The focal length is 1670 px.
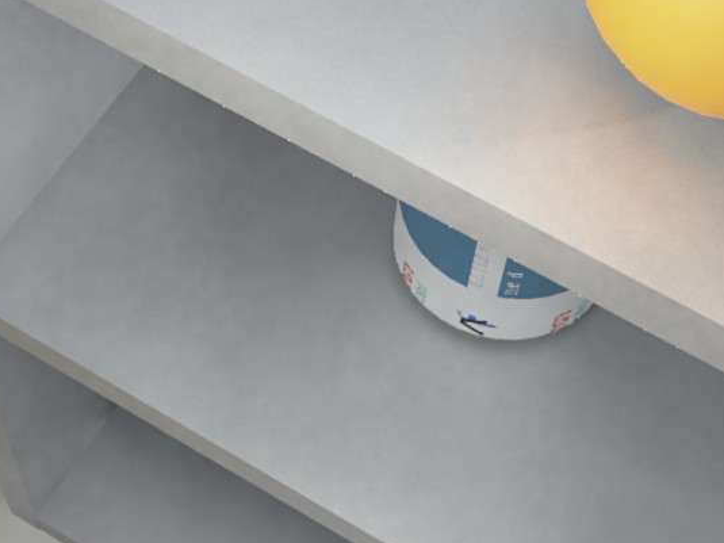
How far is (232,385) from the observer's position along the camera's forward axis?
539 millimetres

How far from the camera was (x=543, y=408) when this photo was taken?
541 millimetres

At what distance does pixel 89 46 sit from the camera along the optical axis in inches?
21.65

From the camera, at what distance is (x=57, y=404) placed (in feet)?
2.262

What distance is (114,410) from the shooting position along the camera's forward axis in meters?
0.762

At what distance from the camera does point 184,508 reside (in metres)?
0.741

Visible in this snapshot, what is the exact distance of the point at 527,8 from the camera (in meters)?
0.352

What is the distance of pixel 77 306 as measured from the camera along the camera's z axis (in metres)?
0.550

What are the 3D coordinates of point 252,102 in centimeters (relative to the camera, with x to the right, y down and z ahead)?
(-2.3, -3.5, 34.8)

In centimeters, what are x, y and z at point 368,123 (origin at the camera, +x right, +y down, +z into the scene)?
(0.1, -3.0, 33.6)

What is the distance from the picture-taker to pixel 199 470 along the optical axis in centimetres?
75.0

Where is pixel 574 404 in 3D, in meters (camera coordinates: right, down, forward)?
(0.069, 0.043, 0.542)
